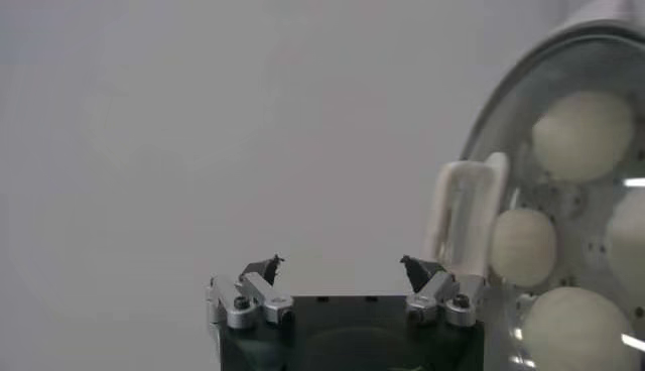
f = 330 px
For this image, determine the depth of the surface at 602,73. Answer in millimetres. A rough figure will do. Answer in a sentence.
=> I'd estimate 242 mm.
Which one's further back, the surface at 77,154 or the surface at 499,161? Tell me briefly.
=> the surface at 77,154
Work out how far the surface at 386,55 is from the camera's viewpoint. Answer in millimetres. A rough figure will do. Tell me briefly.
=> Somewhere near 584 mm.
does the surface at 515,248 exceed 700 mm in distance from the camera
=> No.
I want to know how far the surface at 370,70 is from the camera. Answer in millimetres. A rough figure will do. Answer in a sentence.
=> It's about 579 mm away.
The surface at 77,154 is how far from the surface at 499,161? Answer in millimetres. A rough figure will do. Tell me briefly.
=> About 596 mm, straight-line.
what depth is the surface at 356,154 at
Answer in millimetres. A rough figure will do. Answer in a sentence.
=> The camera is 557 mm from the surface at 356,154.
